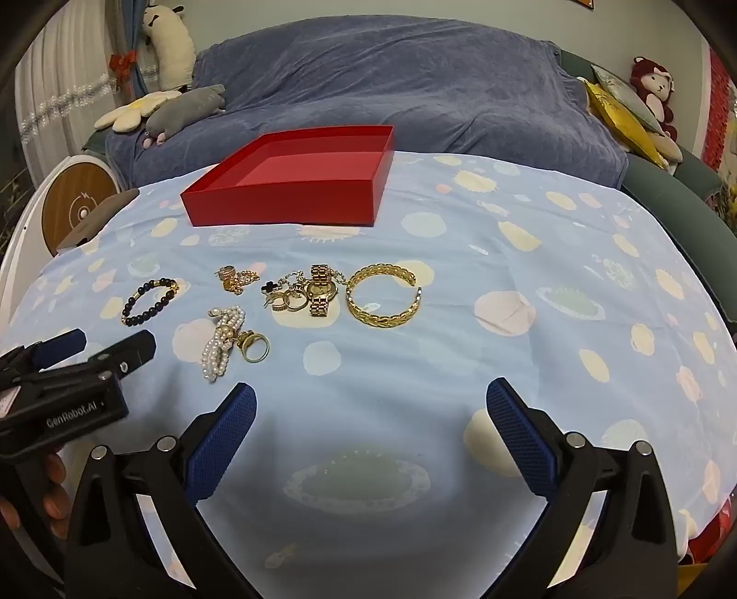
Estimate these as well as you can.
### Which one is less deep in the scene, the point at 523,157 or the point at 289,321?
point at 289,321

### Is it the point at 460,194 or the point at 382,311 that's closer to the camera?
point at 382,311

### depth from camera for the point at 208,99
Use millimeters. Leave out the unit.
935

### I'd like the distance from the camera to the point at 354,362. Use millimeters. Leave out the unit.
173

### Between the point at 460,194 and the point at 208,99, what's the distance? Use millimeters. Leave out the unit.
1346

